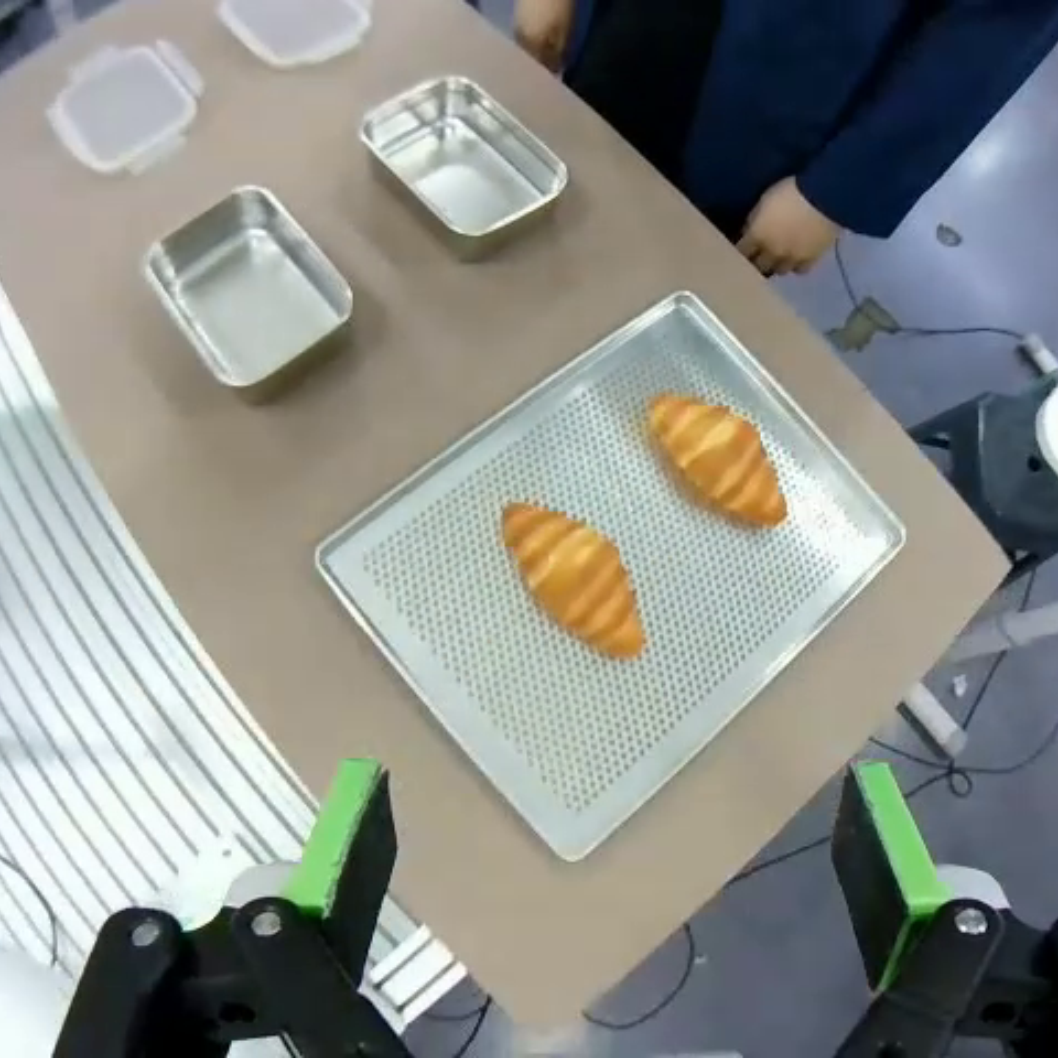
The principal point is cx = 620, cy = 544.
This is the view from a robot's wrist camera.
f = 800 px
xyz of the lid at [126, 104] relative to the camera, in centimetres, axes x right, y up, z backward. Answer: (-54.0, 47.9, -65.6)
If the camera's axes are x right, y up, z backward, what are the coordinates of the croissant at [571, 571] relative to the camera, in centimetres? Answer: (-3.5, -2.1, -57.5)
